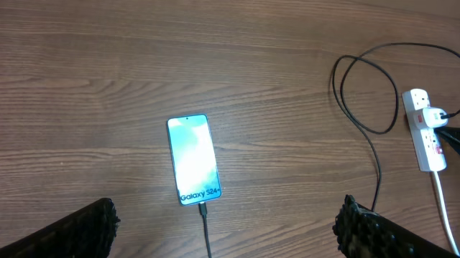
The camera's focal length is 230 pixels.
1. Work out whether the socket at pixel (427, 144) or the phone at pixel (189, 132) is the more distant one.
socket
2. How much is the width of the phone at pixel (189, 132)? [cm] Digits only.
7.5
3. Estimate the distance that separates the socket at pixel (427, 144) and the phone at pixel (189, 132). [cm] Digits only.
56.7
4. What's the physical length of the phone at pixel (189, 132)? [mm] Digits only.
156
